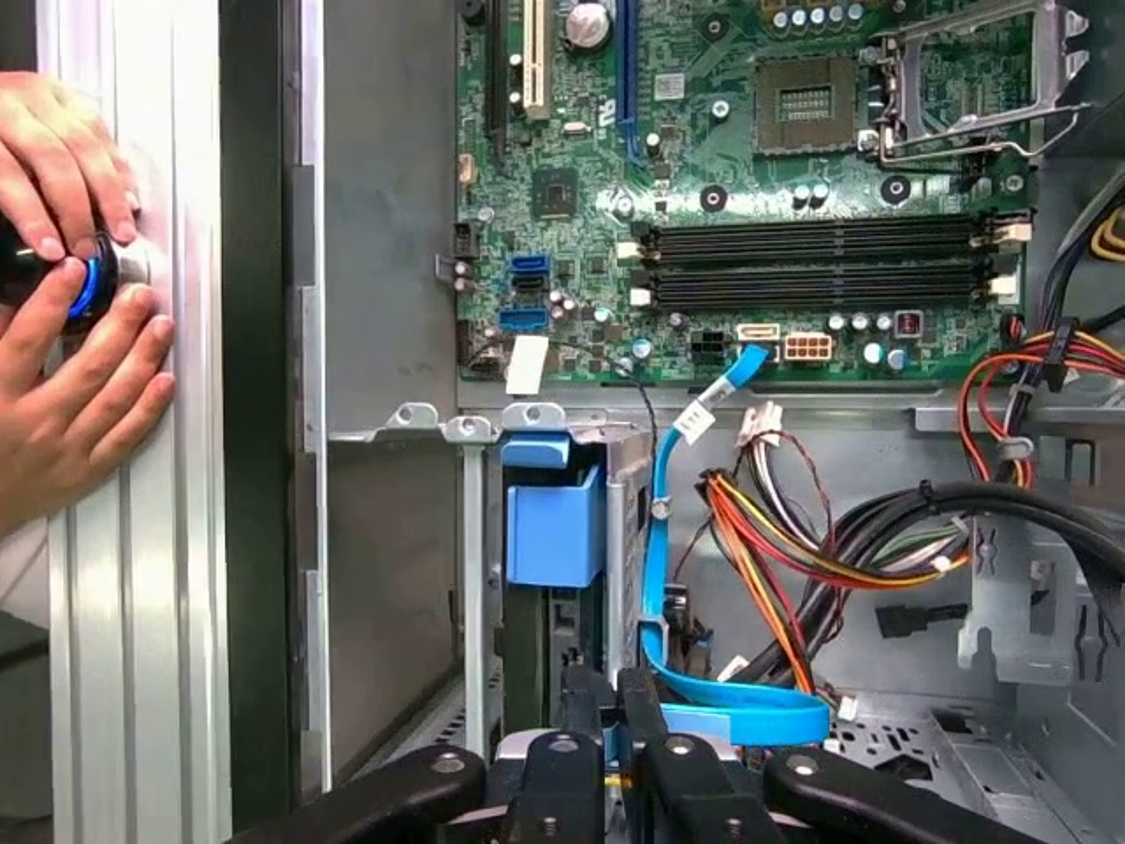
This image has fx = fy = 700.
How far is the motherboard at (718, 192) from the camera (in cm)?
29.7
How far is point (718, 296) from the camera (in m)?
0.30
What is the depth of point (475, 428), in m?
0.18
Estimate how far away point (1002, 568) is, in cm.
24.4
